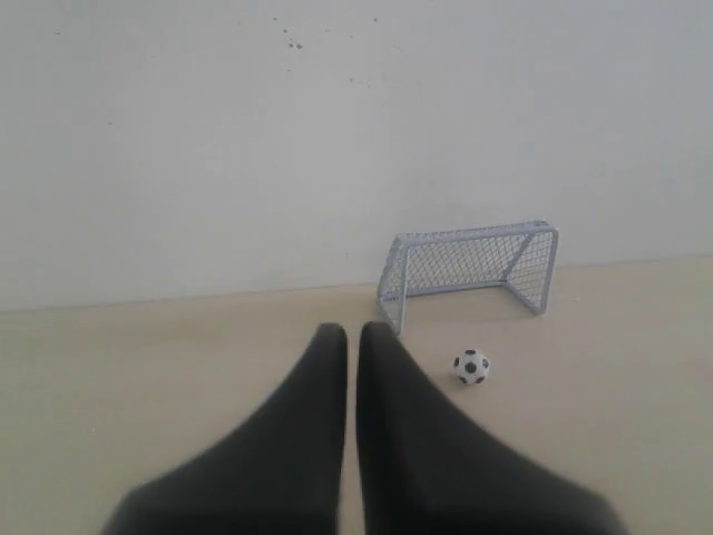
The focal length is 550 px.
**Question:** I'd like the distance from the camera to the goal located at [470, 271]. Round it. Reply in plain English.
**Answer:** I'd say 76 centimetres.

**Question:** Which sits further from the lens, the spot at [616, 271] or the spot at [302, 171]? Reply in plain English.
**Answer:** The spot at [616, 271] is the farther one.

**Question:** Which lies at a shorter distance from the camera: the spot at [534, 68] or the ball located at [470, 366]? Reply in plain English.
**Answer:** The closer one is the ball located at [470, 366].

